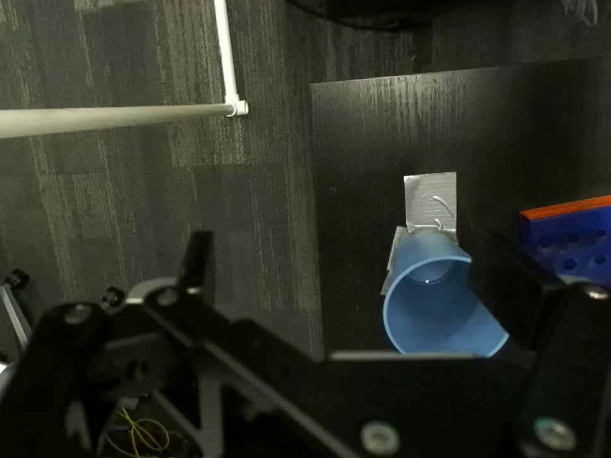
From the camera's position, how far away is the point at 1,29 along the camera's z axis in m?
1.340

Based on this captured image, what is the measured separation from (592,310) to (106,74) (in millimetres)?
1461

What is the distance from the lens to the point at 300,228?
1407 millimetres

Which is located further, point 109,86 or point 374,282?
point 109,86

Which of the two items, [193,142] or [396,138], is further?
[193,142]

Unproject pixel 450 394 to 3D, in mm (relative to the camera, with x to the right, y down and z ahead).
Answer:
(25, 29, 85)

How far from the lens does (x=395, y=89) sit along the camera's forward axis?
17.32 inches

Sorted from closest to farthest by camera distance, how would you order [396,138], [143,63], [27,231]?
[396,138], [143,63], [27,231]

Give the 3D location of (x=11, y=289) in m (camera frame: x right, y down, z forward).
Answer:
(-0.985, 0.202, 1.494)

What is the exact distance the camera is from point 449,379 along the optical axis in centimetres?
8.8

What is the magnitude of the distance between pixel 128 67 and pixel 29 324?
974 mm

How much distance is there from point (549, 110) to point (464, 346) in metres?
0.220

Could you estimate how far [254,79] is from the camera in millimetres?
1298

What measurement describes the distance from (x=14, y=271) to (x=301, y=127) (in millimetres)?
1100

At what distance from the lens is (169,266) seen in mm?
1489

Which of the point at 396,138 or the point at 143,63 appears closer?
the point at 396,138

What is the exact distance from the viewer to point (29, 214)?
58.62 inches

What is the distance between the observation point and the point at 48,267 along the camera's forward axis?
153.0 cm

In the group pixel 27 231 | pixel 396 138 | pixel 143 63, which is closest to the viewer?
pixel 396 138

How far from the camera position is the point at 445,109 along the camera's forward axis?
43.8cm

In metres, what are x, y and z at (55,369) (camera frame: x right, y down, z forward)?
(-0.048, 0.027, 0.086)

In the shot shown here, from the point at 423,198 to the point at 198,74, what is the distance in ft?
3.356

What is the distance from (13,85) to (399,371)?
1.648m
